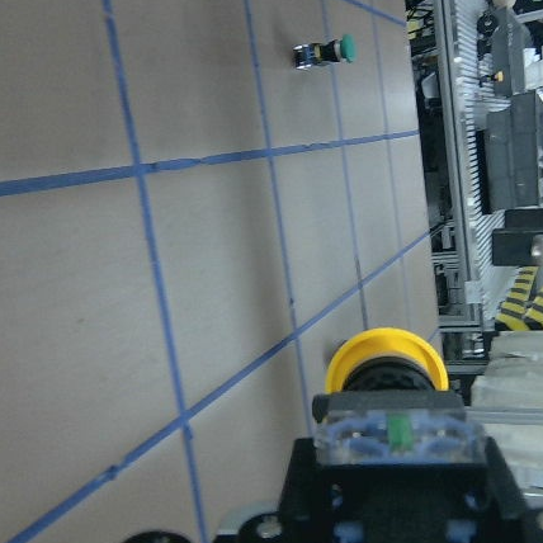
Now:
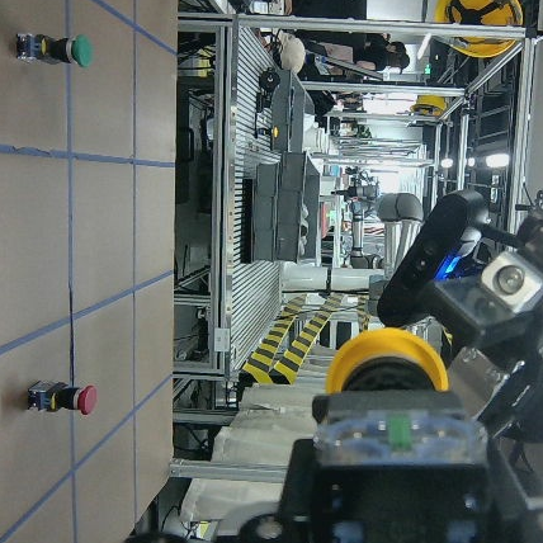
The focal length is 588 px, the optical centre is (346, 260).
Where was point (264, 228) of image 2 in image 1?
[501, 177]
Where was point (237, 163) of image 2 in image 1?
[468, 116]
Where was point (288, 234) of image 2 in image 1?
[527, 178]
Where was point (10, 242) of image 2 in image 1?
[313, 227]
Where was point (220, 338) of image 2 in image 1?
[471, 290]
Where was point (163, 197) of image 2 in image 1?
[412, 164]
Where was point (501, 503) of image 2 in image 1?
on the gripper
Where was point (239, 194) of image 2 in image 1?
[473, 147]
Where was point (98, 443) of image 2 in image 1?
hidden
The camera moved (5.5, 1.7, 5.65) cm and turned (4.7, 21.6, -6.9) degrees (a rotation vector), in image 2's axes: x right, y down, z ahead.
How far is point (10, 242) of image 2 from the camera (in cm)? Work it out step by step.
Same point in image 1: (313, 227)
Lens distortion: small
With the camera's turn undone = (313, 227) rotated by (-4.7, -21.6, 6.9) degrees = (77, 256)
Shift in x = 77 - 10 = 67 px
Pixels from centre = 77 - 346 = -269 px
Depth = (focal length * move right - pixels from centre * move ahead) / shift = (588 * 5.5 - (-269) * 5.65) / 67 = (3234 - (-1519.85)) / 67 = 4753.85 / 67 = 71.0 cm
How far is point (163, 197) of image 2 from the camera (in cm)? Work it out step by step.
Same point in image 1: (412, 164)
Lens distortion: small
With the camera's turn undone = (412, 164) rotated by (-4.7, -21.6, 6.9) degrees = (196, 207)
Shift in x = 196 - 163 = 33 px
Pixels from centre = 196 - 346 = -150 px
Depth = (focal length * move right - pixels from centre * move ahead) / shift = (588 * 5.5 - (-150) * 5.65) / 33 = (3234 - (-847.5)) / 33 = 4081.5 / 33 = 123.7 cm
